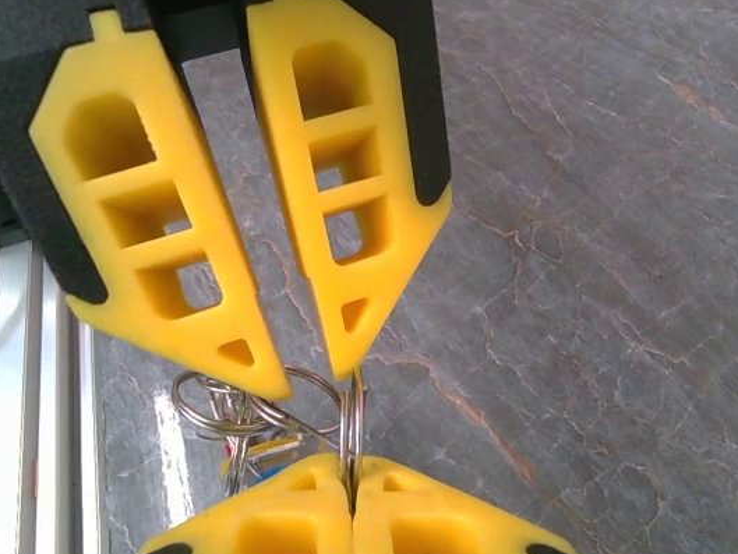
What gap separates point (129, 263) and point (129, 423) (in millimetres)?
223

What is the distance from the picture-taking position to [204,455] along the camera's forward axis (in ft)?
0.86

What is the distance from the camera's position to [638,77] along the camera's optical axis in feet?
1.21

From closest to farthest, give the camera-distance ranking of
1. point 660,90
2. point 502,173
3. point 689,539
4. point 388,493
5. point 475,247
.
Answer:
point 388,493
point 689,539
point 475,247
point 502,173
point 660,90

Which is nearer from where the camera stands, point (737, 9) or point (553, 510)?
point (553, 510)

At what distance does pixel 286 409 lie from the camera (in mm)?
270

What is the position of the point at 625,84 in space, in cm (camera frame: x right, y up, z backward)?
(17.2, 12.9, -36.8)

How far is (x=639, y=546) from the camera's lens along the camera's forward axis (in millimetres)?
225

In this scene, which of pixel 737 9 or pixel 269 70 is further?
pixel 737 9

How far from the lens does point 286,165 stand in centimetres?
8.3

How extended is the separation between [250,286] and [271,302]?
219 millimetres

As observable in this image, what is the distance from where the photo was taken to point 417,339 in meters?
0.28

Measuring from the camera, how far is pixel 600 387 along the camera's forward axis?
262mm

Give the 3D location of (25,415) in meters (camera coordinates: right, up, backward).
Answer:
(-0.182, -0.073, -0.282)

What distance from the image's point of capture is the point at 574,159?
337 mm

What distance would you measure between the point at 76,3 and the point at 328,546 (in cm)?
7.6

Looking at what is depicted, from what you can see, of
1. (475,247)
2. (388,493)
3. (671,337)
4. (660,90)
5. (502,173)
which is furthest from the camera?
(660,90)

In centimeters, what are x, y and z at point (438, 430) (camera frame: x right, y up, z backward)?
(3.3, -7.3, -25.8)

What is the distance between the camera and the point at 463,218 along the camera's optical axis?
32.1 centimetres

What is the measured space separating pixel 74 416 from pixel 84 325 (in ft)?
0.18

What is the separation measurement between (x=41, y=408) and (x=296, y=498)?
0.27 metres

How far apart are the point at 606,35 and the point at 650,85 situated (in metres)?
0.06
